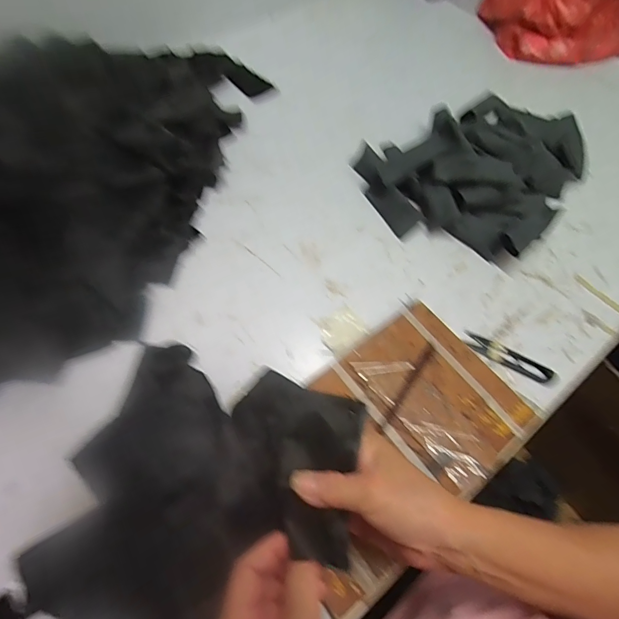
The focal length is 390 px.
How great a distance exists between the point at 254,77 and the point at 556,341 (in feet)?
2.15

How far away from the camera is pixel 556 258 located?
0.52 meters

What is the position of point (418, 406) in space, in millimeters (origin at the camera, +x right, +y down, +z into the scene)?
(115, 102, 412)

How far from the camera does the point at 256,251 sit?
518 mm

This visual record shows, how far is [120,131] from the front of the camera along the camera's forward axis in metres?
0.51

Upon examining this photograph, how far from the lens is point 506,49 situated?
75.7 centimetres

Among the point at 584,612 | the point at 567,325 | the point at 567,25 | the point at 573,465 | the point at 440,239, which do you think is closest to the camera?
the point at 584,612

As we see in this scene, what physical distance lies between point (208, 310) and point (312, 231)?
179 mm

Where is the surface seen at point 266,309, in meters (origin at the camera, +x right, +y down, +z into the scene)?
(-0.053, 0.000, 0.477)

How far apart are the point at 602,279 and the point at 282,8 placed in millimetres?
706

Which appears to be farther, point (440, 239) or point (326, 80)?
point (326, 80)

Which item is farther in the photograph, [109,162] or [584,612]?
[109,162]

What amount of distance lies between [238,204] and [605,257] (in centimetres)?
50.7

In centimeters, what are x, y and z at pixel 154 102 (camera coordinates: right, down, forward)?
(-22.1, -29.6, 54.7)

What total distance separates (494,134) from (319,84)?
352 millimetres

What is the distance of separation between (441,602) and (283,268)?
376 millimetres

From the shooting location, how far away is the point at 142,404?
1.301ft

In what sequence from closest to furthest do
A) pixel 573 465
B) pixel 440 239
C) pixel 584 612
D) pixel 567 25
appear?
pixel 584 612 → pixel 440 239 → pixel 567 25 → pixel 573 465

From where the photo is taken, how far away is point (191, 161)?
535mm

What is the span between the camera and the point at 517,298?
0.49 m

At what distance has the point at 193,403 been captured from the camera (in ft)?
1.27

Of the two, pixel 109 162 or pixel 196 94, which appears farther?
pixel 196 94

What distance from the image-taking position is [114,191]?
1.575 feet
